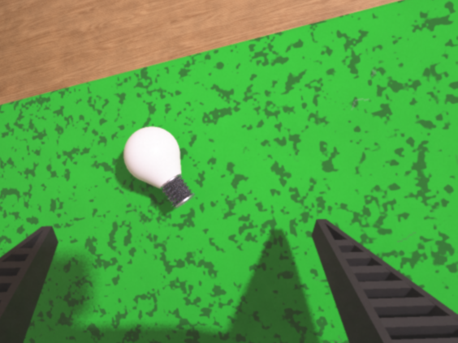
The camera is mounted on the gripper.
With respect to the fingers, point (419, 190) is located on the right.
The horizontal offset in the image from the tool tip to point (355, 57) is 8 centimeters right.
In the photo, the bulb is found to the left of the gripper.
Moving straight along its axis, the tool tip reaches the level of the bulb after 3 centimeters.
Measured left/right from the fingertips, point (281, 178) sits 4 centimeters right.
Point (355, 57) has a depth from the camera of 14 centimeters.
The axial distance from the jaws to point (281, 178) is 3 centimeters.
